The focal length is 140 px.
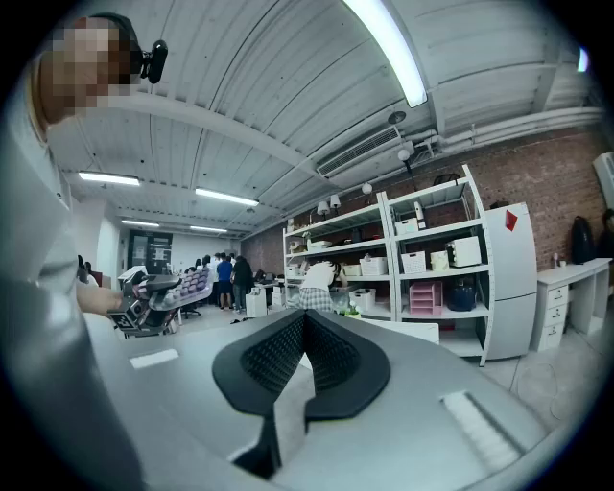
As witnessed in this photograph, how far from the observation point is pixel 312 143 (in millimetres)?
1857

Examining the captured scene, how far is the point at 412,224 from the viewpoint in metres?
1.345

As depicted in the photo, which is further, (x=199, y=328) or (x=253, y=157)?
(x=199, y=328)

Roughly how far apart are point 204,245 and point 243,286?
136.42 inches

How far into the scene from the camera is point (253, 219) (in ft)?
16.178

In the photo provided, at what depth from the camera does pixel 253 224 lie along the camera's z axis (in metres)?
5.624

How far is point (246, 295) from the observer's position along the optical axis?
11.041 ft

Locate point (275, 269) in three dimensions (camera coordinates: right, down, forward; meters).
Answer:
(-1.014, 0.874, 4.367)

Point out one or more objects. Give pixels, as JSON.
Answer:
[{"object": "calculator", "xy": [180, 285]}]

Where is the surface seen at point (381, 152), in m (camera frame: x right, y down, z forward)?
(0.977, -1.196, 1.654)

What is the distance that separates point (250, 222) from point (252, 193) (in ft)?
7.642

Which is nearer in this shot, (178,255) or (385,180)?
(385,180)

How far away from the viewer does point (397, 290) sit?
1.388 m

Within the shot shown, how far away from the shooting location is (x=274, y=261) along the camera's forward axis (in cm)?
443.3

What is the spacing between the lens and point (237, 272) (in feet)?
12.028

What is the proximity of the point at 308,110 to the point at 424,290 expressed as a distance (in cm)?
230.0

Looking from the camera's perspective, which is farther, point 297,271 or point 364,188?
point 297,271

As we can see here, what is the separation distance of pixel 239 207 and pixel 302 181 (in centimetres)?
212.6
